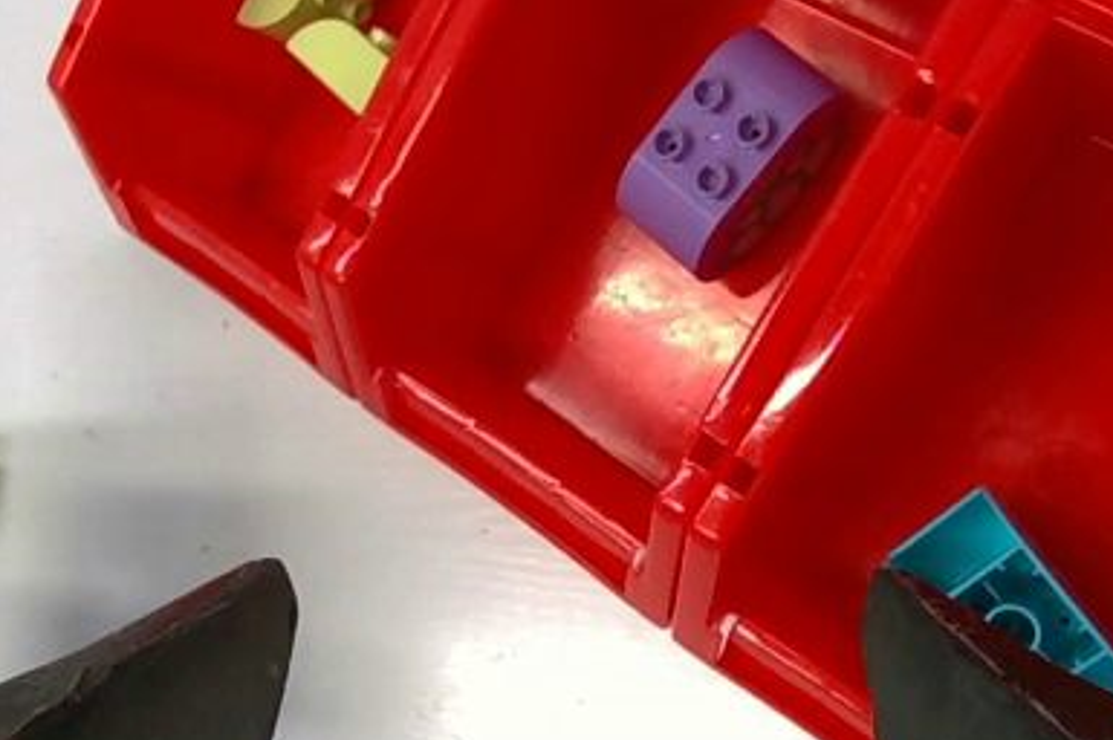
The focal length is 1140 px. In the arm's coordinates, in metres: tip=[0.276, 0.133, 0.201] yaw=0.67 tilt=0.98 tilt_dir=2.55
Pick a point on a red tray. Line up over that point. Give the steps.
Red tray: pixel (490, 443)
Spot straight below the gripper: (877, 540)
Offset right in the image ~ -0.099 m
Offset up in the image ~ 0.028 m
Image right, in the arm's axes = (cos(yaw), sin(yaw)) = (cos(0.67), sin(0.67)) = (0.784, 0.621)
Image up, in the arm's axes = (-sin(yaw), cos(yaw)) = (-0.621, 0.784)
Move = offset right * image right + offset up * image up = -0.099 * (0.784, 0.621) + 0.028 * (-0.621, 0.784) = (-0.095, -0.040) m
New position = tip + move = (0.276, 0.133) + (-0.095, -0.040) = (0.181, 0.093) m
Distance to move = sqrt((-0.095)**2 + (-0.040)**2) = 0.103 m
Lined up to begin with (within 0.02 m)? 0.103 >= 0.02, so no
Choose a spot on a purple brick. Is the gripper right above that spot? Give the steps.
Purple brick: pixel (732, 154)
Spot straight below the gripper: (877, 540)
Offset right in the image ~ -0.028 m
Offset up in the image ~ 0.101 m
Image right, in the arm's axes = (cos(yaw), sin(yaw)) = (cos(0.67), sin(0.67)) = (0.784, 0.621)
Image up, in the arm's axes = (-sin(yaw), cos(yaw)) = (-0.621, 0.784)
Move = offset right * image right + offset up * image up = -0.028 * (0.784, 0.621) + 0.101 * (-0.621, 0.784) = (-0.085, 0.062) m
New position = tip + move = (0.276, 0.133) + (-0.085, 0.062) = (0.191, 0.195) m
Distance to move = sqrt((-0.085)**2 + 0.062**2) = 0.105 m
Lined up (within 0.02 m)? 0.105 >= 0.02, so no
